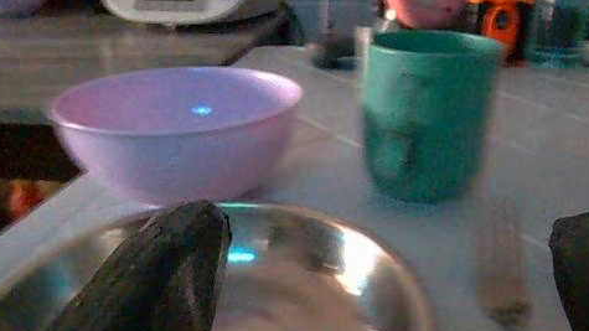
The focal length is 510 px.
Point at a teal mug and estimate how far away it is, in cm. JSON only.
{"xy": [429, 79], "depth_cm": 25.7}
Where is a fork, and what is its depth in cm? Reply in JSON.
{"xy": [499, 255], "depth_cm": 25.6}
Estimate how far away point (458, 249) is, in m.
0.27
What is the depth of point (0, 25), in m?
0.85
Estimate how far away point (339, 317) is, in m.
0.21
